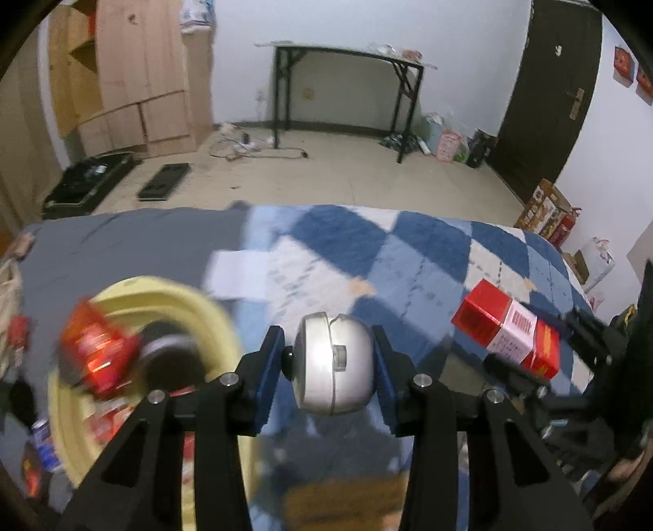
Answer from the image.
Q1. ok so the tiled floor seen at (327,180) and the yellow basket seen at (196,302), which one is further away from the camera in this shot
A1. the tiled floor

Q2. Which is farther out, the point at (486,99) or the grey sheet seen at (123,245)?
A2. the point at (486,99)

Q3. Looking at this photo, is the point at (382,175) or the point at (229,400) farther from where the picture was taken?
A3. the point at (382,175)

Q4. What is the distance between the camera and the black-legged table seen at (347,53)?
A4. roughly 106.1 cm

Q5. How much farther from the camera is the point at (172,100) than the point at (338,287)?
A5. roughly 78.5 cm

